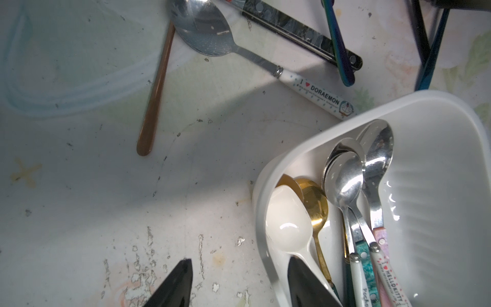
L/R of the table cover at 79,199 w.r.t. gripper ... Left.
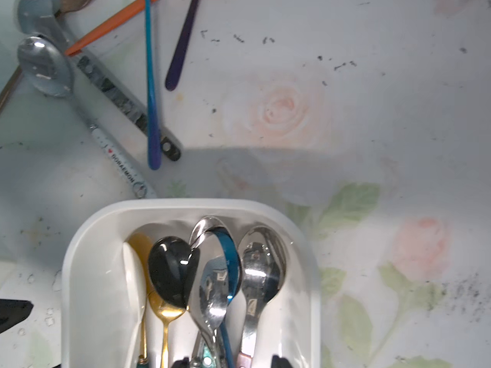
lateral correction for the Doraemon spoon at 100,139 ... Left: 11.1 centimetres.
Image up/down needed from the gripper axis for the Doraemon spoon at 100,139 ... Up.
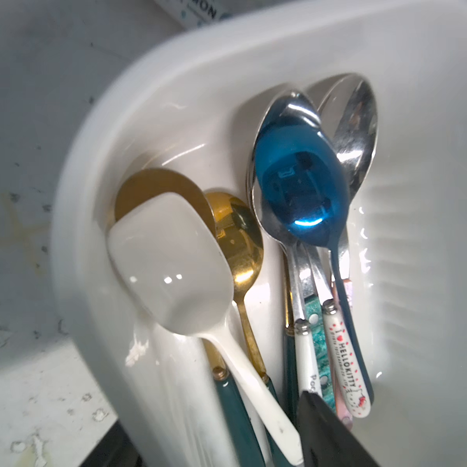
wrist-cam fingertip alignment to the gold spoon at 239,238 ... Right: 0.5 centimetres; up: 3.4 centimetres.
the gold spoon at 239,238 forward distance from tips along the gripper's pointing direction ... 4.7 centimetres.
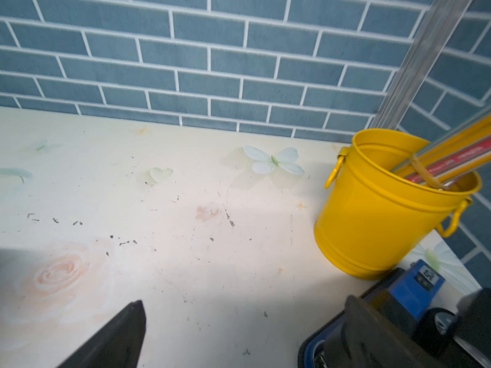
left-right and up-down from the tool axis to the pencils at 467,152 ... Right: 17.7 centimetres; up: 3.9 centimetres.
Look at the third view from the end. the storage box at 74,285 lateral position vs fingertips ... Left: 9.3 centimetres.
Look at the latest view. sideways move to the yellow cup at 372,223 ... Right: 12.2 centimetres.
